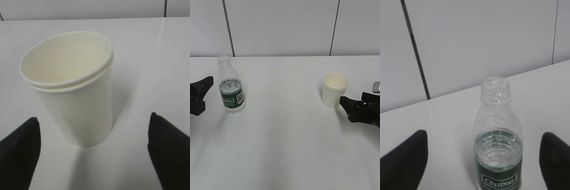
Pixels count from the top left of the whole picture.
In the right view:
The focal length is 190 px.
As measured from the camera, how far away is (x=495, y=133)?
210mm

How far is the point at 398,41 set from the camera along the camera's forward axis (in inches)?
16.10

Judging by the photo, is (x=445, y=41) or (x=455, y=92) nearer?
(x=445, y=41)

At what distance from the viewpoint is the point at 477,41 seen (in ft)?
1.569

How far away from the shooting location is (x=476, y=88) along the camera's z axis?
20.34 inches

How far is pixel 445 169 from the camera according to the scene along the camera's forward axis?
1.032 ft

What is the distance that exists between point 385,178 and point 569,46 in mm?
664

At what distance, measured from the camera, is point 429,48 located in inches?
17.31

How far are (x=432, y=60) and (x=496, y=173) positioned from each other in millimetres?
318

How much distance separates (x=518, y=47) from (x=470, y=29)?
156mm

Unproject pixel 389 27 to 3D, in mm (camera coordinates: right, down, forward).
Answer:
(-169, -134, 390)

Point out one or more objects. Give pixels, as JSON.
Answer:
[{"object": "Yibao mineral water", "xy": [498, 144]}]

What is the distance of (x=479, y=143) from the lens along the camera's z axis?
0.219 m

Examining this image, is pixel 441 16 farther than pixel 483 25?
No

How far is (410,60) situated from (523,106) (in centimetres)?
27.2

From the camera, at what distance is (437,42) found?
43.9cm

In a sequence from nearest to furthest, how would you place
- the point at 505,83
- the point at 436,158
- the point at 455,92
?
the point at 505,83 < the point at 436,158 < the point at 455,92

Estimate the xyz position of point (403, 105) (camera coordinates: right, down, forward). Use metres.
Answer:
(-0.174, 0.026, 0.487)
